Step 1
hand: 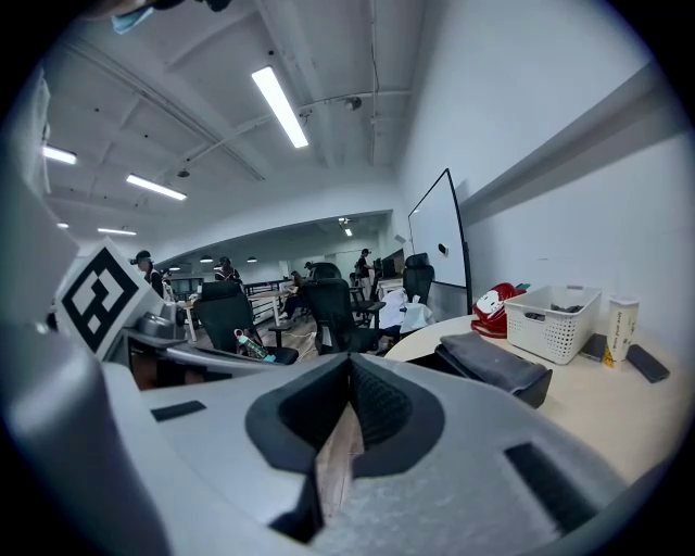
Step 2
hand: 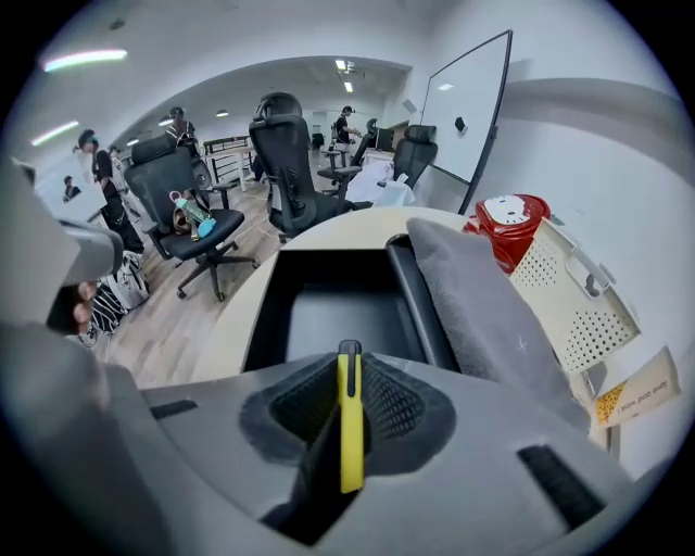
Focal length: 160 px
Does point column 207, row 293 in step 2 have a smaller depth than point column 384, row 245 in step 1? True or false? true
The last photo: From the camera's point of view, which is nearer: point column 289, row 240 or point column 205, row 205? point column 205, row 205
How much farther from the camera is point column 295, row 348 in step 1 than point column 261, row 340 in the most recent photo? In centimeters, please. 211
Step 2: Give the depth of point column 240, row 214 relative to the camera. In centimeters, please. 94
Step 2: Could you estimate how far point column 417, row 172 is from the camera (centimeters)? 111
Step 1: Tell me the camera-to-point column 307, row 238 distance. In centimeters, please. 454
